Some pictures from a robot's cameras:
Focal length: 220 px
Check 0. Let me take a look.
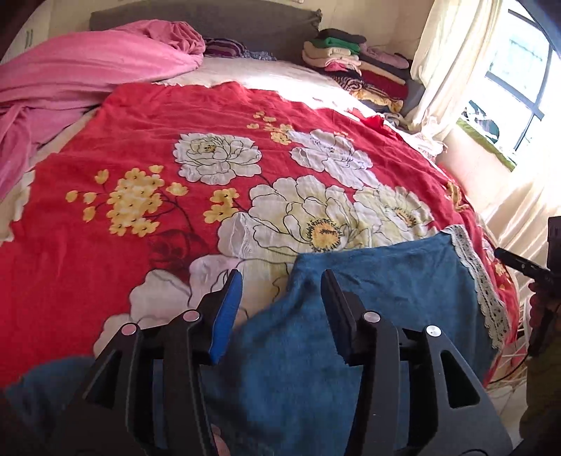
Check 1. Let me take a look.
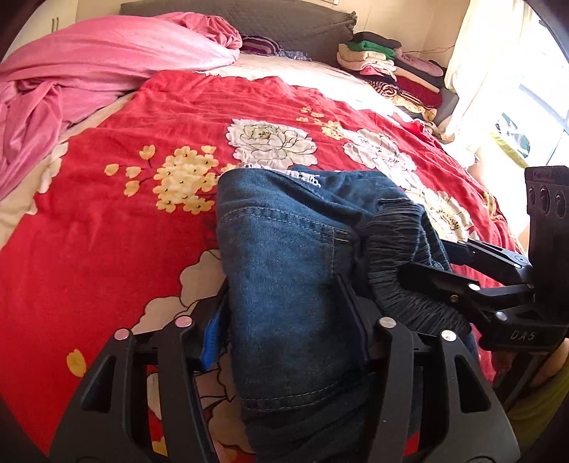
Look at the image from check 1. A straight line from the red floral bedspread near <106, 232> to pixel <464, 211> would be 47.0 centimetres long.
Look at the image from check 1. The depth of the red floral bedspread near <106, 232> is 13.4 centimetres.
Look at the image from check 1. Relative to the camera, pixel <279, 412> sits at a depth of 6.5 centimetres.
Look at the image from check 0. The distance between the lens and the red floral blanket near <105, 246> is 14.2 centimetres.
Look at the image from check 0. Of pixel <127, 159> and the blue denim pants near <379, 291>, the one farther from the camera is pixel <127, 159>.
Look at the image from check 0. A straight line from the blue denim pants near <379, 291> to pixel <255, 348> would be 10.9 centimetres long.
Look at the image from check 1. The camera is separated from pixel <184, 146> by 20.8 centimetres.
